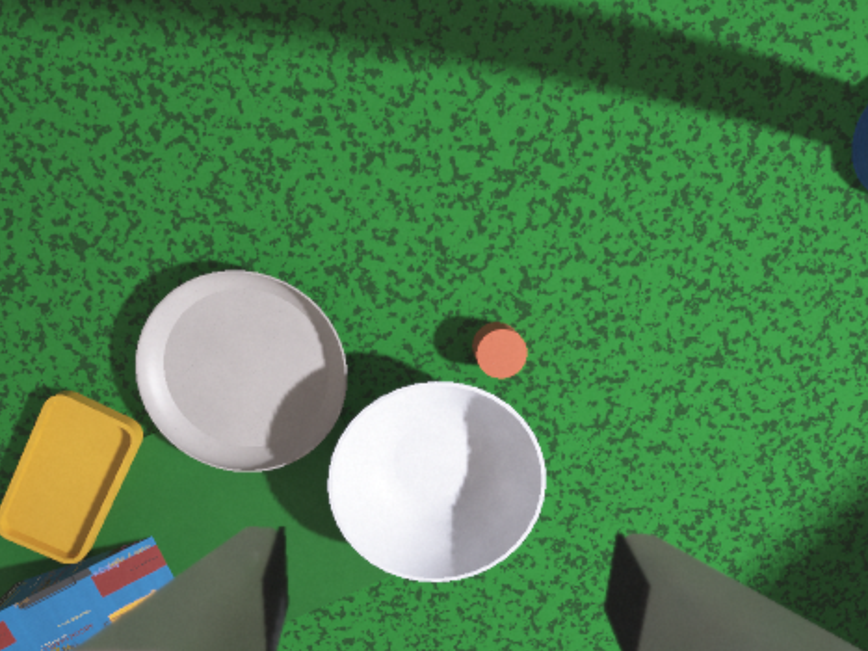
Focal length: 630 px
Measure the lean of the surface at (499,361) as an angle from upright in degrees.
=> 90
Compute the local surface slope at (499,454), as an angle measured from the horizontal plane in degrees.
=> 39
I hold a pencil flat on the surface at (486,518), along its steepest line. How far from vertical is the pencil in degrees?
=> 43
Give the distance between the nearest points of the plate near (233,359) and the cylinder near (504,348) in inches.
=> 4
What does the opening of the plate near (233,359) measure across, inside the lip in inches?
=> 6
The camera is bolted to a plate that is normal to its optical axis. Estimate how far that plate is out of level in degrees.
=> 12
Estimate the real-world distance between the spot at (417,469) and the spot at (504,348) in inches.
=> 5
